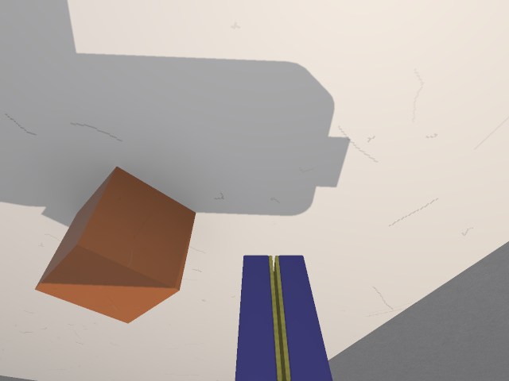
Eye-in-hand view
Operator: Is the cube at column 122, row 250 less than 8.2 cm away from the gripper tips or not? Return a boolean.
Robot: true
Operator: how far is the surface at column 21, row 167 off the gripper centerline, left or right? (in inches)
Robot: My estimate is 4.4 in left.
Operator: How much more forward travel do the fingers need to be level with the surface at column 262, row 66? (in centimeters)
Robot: The surface at column 262, row 66: 4.0 cm.
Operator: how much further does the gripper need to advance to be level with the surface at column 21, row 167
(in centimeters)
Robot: 5.1 cm more.
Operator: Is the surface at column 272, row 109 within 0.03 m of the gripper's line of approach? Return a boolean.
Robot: false
